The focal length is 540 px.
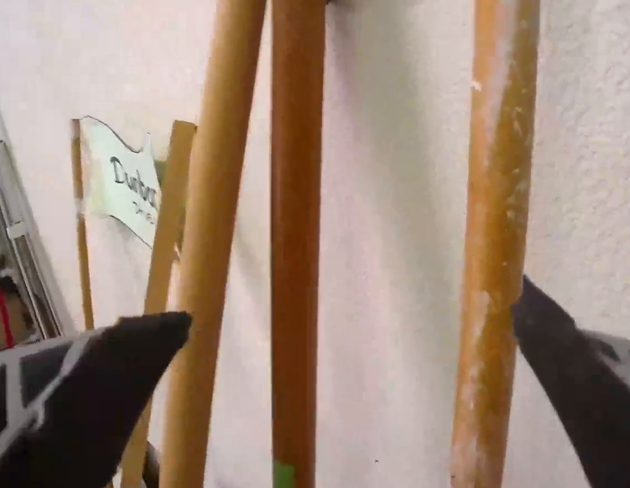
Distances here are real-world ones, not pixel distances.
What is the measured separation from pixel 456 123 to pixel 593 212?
0.303ft

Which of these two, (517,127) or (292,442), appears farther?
(292,442)

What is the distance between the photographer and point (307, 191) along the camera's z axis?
0.319 m

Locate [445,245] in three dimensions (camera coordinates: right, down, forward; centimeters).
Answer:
(8.6, 0.3, 35.2)

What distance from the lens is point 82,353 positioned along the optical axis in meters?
0.089

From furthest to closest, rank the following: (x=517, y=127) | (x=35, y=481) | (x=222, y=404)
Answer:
1. (x=222, y=404)
2. (x=517, y=127)
3. (x=35, y=481)

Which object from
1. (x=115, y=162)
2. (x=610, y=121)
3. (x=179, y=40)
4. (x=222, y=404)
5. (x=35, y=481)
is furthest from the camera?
(x=222, y=404)

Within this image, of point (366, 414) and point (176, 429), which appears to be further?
point (366, 414)

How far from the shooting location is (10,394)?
3.16 inches

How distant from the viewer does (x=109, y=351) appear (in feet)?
0.311

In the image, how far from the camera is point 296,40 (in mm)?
297

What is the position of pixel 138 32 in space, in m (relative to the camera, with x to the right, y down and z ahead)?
(-0.178, -0.207, 0.512)

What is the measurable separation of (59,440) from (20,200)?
3.700ft

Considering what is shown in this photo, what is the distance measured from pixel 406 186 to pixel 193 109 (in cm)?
24.0

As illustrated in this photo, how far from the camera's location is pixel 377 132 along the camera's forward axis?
0.354 meters

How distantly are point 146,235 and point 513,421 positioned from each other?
465 millimetres

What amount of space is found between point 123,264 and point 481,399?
63.6 cm

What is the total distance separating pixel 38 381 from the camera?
0.084m

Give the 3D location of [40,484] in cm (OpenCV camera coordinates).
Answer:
(-4.0, 3.6, 7.7)

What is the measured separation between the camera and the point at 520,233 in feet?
0.667

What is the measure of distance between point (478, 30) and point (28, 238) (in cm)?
111.4

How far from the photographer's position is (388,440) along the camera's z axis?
1.601 ft
